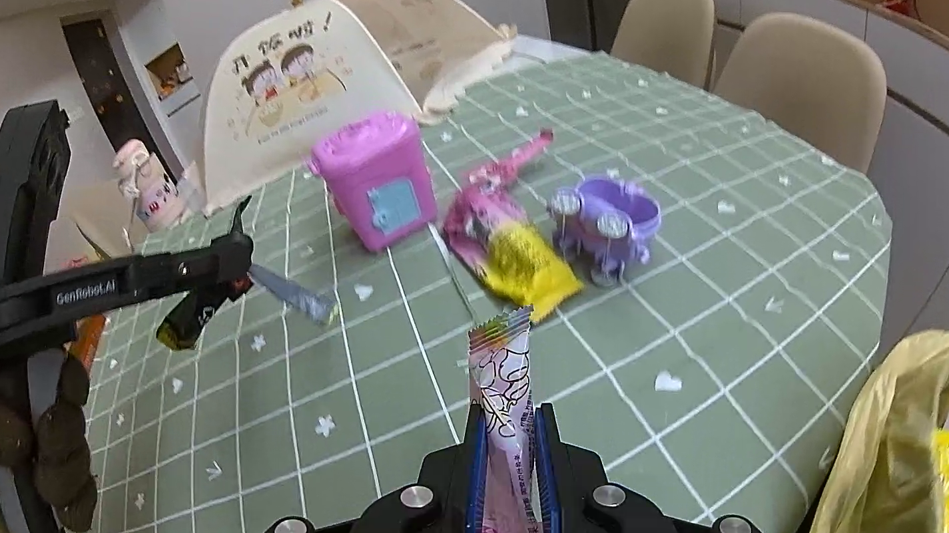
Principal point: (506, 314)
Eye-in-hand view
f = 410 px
> What is the position of the purple toy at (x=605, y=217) expressed in the camera frame? Axes: x forward, y left, z up. Answer in m.
(0.241, -0.059, 0.060)
